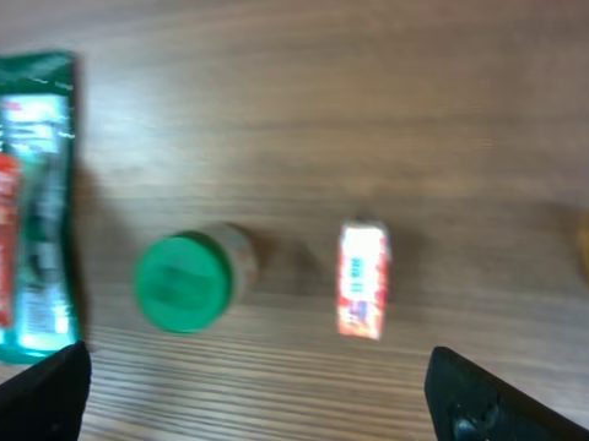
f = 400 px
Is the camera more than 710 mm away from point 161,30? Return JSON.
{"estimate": false}
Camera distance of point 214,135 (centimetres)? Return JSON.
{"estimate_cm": 32.4}
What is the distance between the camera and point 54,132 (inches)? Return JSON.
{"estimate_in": 13.1}
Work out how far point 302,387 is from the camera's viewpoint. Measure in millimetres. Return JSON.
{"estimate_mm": 333}
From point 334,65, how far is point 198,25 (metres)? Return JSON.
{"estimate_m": 0.117}
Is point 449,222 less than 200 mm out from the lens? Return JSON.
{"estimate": false}
